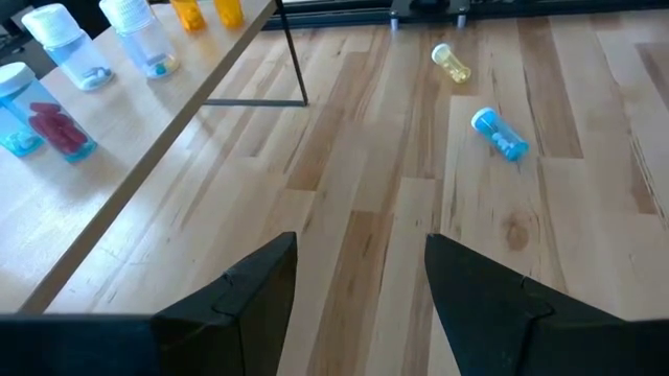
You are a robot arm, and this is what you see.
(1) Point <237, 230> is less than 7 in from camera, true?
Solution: Nope.
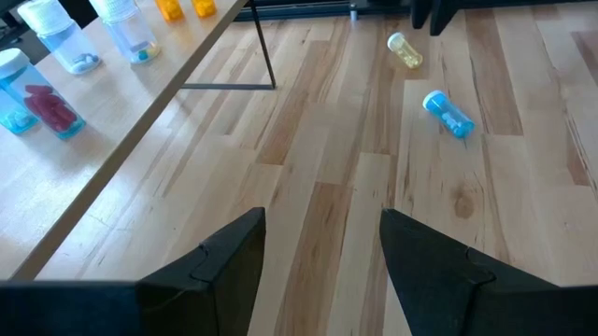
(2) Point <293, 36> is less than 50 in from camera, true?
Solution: Yep.
